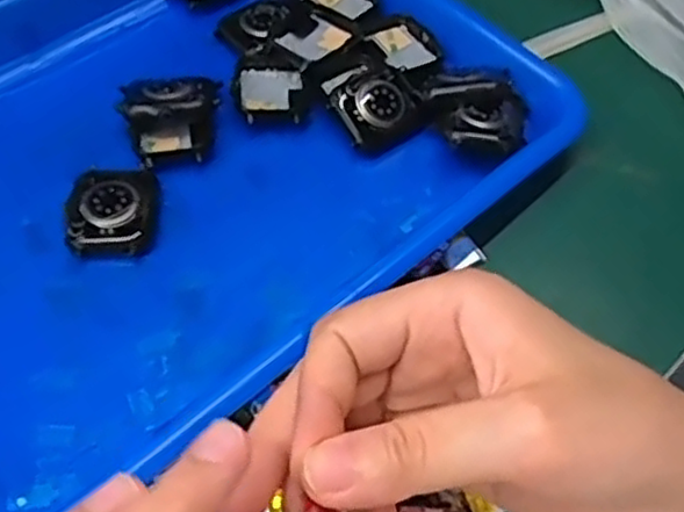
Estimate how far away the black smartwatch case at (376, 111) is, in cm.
37.7
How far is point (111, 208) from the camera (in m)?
0.332
